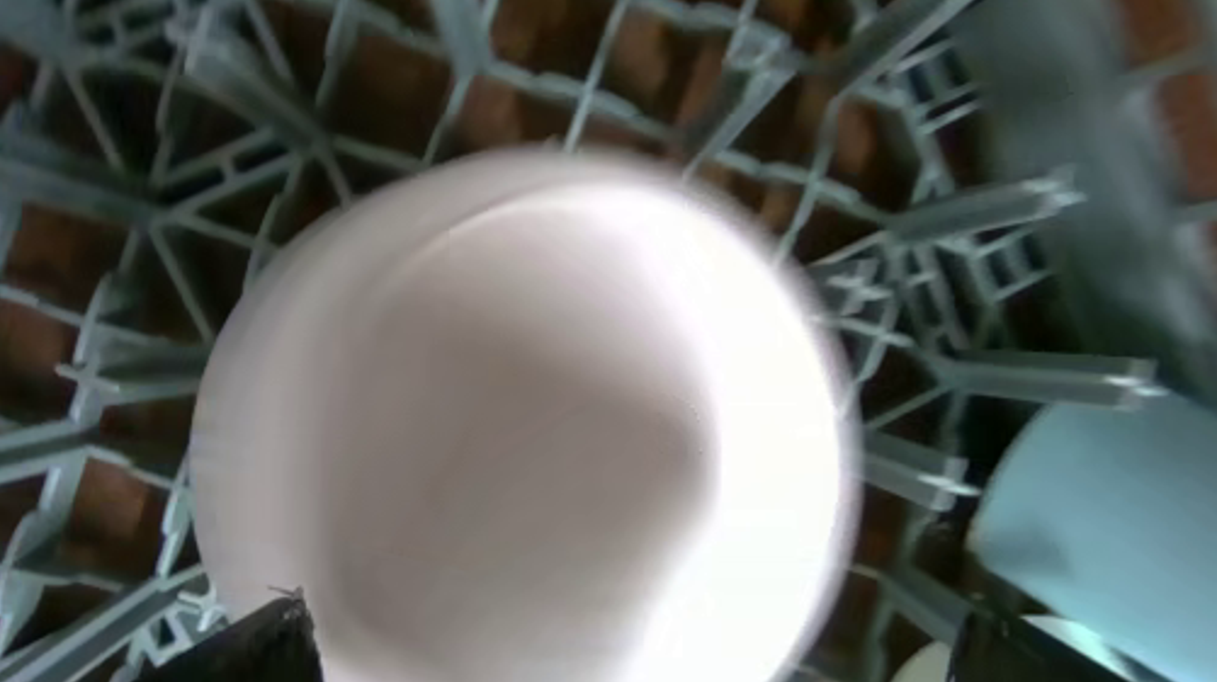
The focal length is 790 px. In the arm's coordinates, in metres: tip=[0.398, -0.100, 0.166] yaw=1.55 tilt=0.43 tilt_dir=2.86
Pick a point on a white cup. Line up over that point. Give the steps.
White cup: at (462, 299)
Where the gripper would land: (606, 544)
Gap right in the picture ≈ -0.026 m
Gap up in the picture ≈ 0.043 m
Picture right, in the arm's axes = (cos(yaw), sin(yaw)) = (cos(1.55), sin(1.55)) = (0.021, 1.000)
Picture up, in the arm's axes = (-sin(yaw), cos(yaw)) = (-1.000, 0.021)
Move = gap right * picture right + gap up * picture up = -0.026 * (0.021, 1.000) + 0.043 * (-1.000, 0.021) = (-0.044, -0.025) m
New position = tip + move = (0.398, -0.100) + (-0.044, -0.025) = (0.354, -0.125) m
Length of the move = sqrt((-0.044)^2 + (-0.025)^2) = 0.051 m
Lined up already (within 0.02 m)? 0.051 >= 0.02, so no
